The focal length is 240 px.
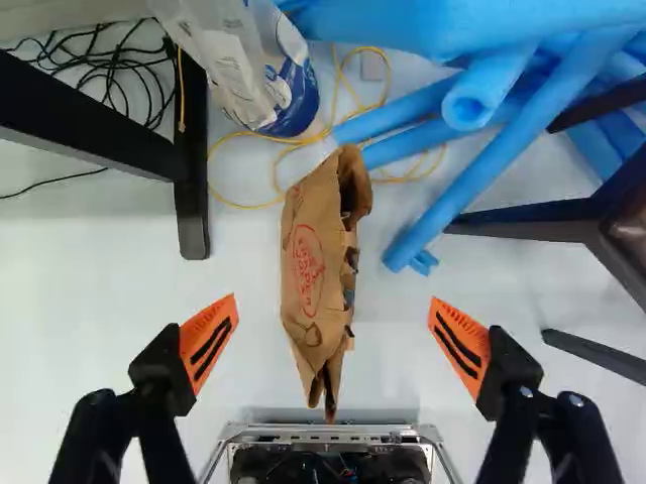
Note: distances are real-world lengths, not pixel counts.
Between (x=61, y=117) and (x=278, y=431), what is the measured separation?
2.430 ft

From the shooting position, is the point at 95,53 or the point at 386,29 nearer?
the point at 386,29

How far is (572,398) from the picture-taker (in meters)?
0.099

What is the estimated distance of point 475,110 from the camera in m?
0.270

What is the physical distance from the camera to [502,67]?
9.89 inches

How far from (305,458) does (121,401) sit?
0.638 m

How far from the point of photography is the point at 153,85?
2.009 ft

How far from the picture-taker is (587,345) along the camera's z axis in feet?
1.730

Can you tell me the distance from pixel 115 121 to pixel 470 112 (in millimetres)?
500

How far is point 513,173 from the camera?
63.7 cm

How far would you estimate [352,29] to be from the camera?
0.362 m

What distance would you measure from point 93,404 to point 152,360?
2.5 centimetres

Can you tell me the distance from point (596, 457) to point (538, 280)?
755mm

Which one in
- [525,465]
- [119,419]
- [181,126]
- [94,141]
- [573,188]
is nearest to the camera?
[525,465]

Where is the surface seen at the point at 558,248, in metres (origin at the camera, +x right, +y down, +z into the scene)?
(0.626, -0.012, 0.652)

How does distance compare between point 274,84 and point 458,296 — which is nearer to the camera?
point 274,84

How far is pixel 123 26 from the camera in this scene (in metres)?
0.595

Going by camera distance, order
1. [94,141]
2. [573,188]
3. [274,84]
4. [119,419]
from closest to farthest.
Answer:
[119,419] < [94,141] < [274,84] < [573,188]

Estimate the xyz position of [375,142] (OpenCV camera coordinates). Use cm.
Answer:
(11.1, -27.4, 59.7)

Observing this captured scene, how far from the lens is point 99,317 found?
0.671 metres

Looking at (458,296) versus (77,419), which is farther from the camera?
(458,296)

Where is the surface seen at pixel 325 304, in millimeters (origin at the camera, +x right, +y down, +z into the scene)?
(-10, 82, 384)

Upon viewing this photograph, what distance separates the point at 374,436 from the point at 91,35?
128.3 cm
